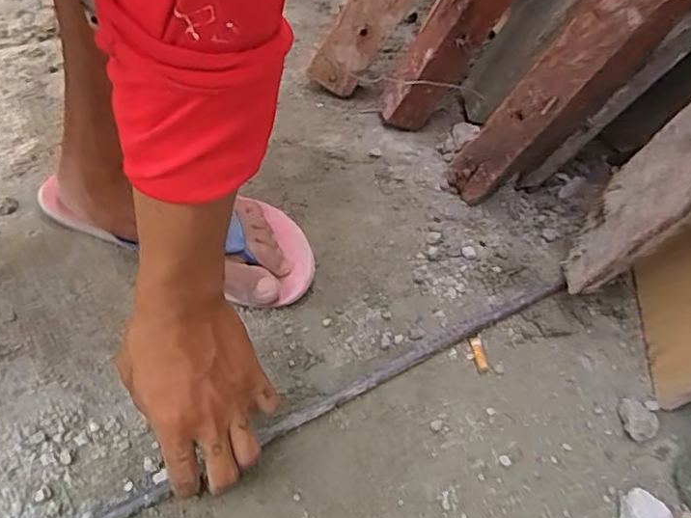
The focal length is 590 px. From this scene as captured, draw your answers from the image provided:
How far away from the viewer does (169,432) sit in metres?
0.34

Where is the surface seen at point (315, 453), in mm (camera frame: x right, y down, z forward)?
(-23, 143, 429)

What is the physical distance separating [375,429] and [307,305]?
0.12m

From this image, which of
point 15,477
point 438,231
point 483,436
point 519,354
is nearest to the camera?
point 15,477

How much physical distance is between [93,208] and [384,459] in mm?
319

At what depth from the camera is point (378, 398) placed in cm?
46.2

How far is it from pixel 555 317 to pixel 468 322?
0.08 meters

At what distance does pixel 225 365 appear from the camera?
34.9 centimetres

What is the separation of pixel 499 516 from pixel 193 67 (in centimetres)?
35.8

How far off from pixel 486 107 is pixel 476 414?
0.37 metres

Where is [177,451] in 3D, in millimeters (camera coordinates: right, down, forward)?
(-100, 115, 344)

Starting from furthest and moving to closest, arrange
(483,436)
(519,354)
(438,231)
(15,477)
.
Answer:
(438,231) → (519,354) → (483,436) → (15,477)

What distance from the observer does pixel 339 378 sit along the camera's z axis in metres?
0.47

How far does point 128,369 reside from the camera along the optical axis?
34.5cm

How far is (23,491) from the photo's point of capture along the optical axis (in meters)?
0.38

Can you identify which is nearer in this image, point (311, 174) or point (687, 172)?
point (687, 172)

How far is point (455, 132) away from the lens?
683mm

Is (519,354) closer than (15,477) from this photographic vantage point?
No

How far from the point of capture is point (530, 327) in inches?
20.67

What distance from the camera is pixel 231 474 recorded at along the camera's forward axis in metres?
0.36

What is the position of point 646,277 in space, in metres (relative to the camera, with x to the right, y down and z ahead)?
(0.284, 0.017, 0.569)

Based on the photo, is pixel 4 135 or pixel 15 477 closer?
pixel 15 477

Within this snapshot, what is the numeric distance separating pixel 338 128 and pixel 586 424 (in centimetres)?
40.3
